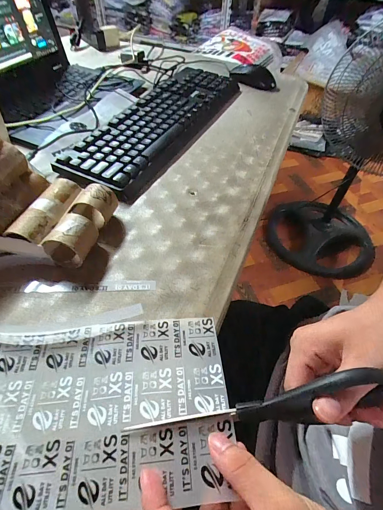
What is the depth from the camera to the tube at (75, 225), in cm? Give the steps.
Opposite edges: (111, 190), (55, 263)
Physical size parallel to the image plane: about 10.7 cm
Apparent size = sqrt((111 - 55)^2 + (263 - 190)^2) = 92 px
Focal length: about 280 px
Depth = focal length * physical size / apparent size = 280 * 10.7 / 92 = 32.6 cm
